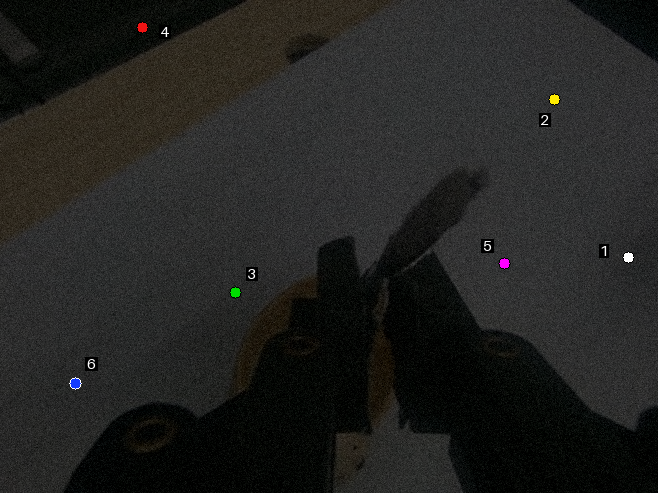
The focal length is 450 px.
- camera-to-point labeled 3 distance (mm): 270
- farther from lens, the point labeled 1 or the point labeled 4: point labeled 4
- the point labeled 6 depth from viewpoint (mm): 235
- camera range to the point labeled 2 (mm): 386
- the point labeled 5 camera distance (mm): 309
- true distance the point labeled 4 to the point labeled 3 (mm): 1226
